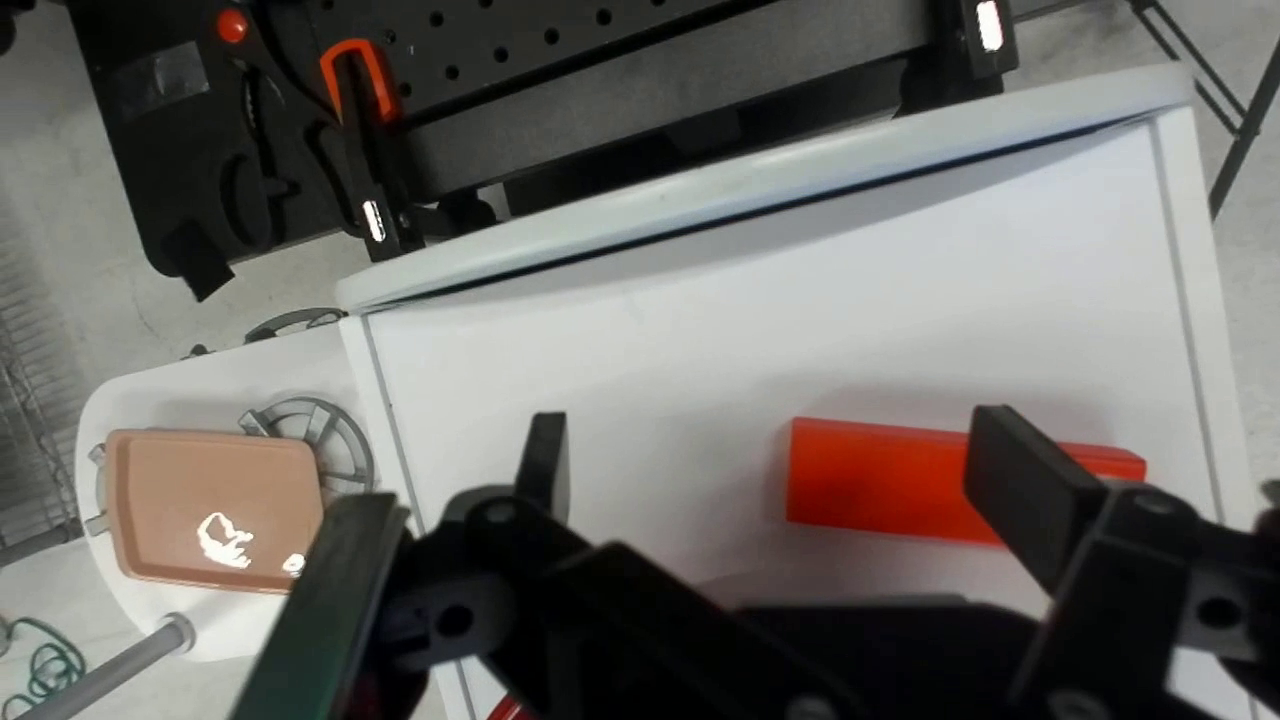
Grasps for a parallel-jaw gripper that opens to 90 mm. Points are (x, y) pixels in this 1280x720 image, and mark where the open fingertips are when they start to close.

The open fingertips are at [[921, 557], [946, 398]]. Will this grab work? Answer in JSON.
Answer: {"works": true}

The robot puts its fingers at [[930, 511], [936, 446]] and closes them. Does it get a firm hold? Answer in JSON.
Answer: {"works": false, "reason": "too_narrow"}

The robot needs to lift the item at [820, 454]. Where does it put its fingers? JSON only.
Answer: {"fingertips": [[871, 554], [888, 389]]}

